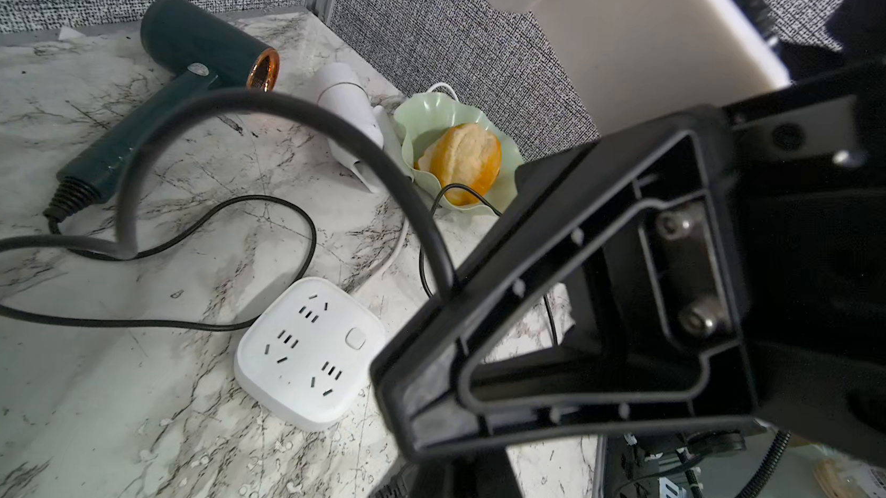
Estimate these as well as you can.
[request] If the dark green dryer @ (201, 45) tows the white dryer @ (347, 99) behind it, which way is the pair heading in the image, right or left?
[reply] left
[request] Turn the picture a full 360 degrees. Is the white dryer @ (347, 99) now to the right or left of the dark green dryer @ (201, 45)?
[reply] right
